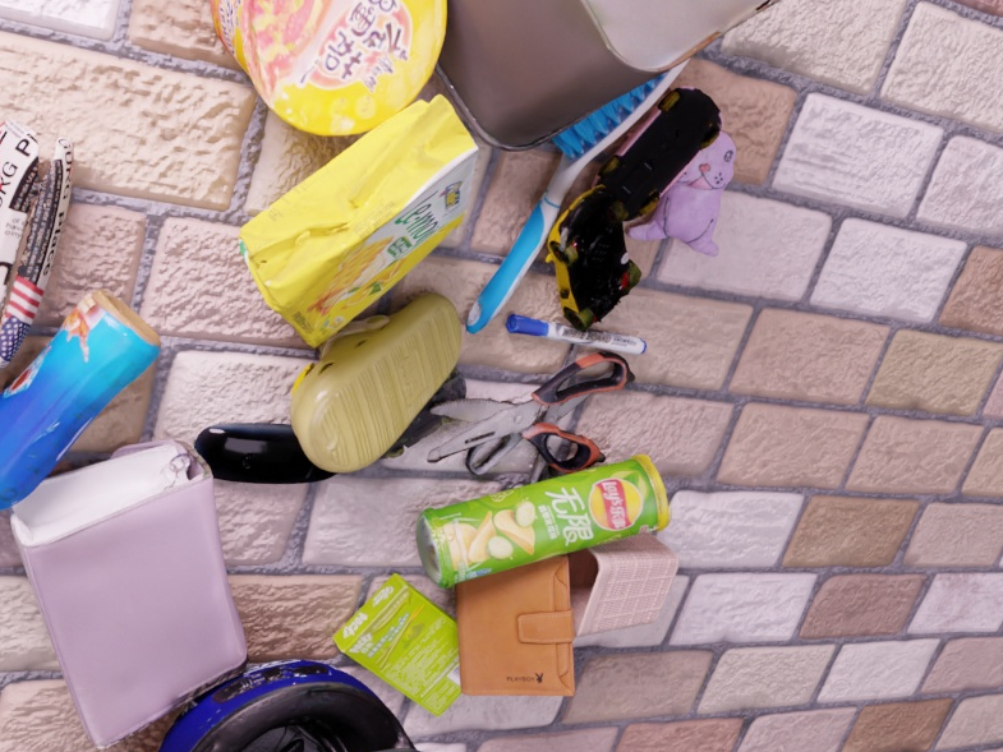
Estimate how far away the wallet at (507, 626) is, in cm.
107.2
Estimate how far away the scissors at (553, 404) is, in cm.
105.9
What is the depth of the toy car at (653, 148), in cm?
95.9
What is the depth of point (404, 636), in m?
1.083
